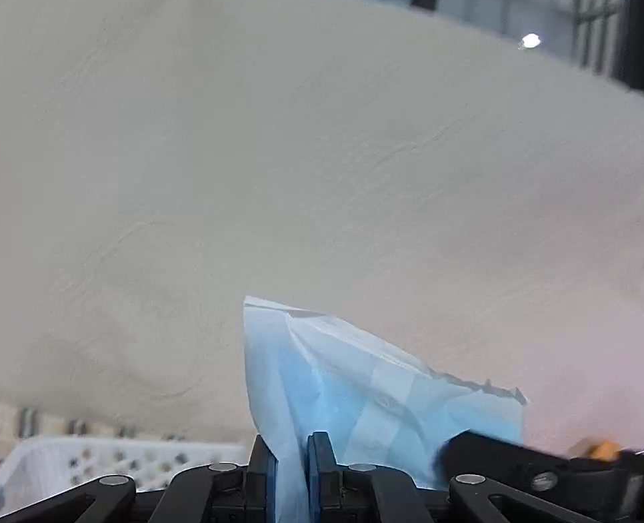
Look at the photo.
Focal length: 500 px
estimated depth of the white perforated basket near (108, 461) - 29.1 cm.
the spot at (456, 275) camera depth - 45.2 cm.
the spot at (438, 270) distance from viewpoint - 45.0 cm.
